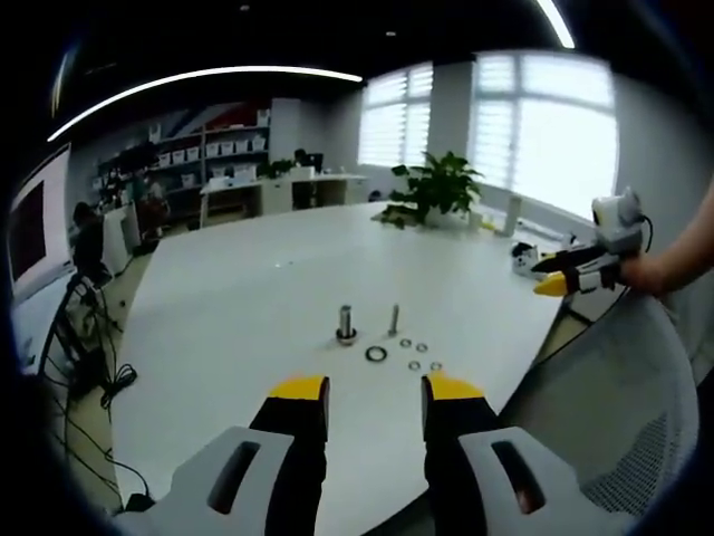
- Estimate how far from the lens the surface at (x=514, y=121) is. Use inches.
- 69.7 inches.
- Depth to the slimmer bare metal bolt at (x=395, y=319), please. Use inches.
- 15.4 inches.
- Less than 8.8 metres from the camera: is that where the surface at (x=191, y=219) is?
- Yes.
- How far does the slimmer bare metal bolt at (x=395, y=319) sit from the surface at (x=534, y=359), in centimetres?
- 29.1 centimetres.
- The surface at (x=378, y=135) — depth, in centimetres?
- 367.6 centimetres.
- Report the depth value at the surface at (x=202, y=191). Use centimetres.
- 227.3 centimetres.
